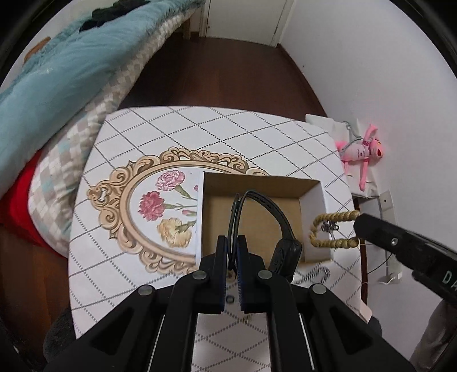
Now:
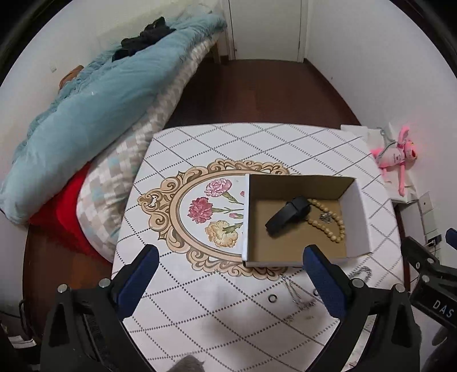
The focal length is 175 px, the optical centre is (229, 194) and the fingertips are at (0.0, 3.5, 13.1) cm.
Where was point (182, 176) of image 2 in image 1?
[132, 166]
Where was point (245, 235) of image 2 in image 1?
[198, 235]
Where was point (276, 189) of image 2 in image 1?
[233, 187]
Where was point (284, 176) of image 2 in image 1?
[242, 176]
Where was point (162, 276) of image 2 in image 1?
[117, 279]
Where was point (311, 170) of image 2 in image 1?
[272, 165]
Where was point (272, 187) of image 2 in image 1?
[228, 184]
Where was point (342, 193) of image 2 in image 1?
[304, 193]
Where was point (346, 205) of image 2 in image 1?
[307, 206]
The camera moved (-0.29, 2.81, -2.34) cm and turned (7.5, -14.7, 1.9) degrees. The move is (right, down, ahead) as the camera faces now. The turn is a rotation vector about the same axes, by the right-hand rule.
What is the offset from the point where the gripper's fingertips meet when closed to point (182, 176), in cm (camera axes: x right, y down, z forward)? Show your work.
In image 1: (132, 166)
Lens distortion: too large to triangulate
Estimated depth ≈ 33.3 cm
Right of the camera ≈ -9.3 cm
Down from the camera ≈ -3.4 cm
From the fingertips = (right, down, depth) − fingertips = (-9.3, -3.4, 33.3) − (0.0, 3.5, 13.1) = (-9.3, -6.9, 20.2) cm
Would closing now pinch that exact spot? no
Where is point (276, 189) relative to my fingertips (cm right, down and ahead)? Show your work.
In image 1: (233, 187)
Lens distortion: small
Without the rotation = (233, 187) rotated by (-7.5, 14.7, -1.9) degrees = (280, 209)
Disparity in y = 209 − 189 = 20 px
Pixels from centre = 209 − 194 = 15 px
Depth = (focal length × move down − pixels from centre × move ahead) ÷ disparity = (175 × 2.81 − 15 × (-2.34)) ÷ 20 = (491.75 − (-35.1)) ÷ 20 = 526.85 ÷ 20 = 26.3 cm
Right of the camera = (x − centre x) × depth ÷ focal length = (276 − 229) × 26.3 ÷ 175 = 7.1 cm
Down from the camera = (y − centre y) × depth ÷ focal length = (189 − 194) × 26.3 ÷ 175 = -0.8 cm
From the fingertips = (right, down, depth) − fingertips = (7.1, -0.8, 26.3) − (0.0, 3.5, 13.1) = (7.1, -4.3, 13.2) cm
Would closing now pinch that exact spot? no
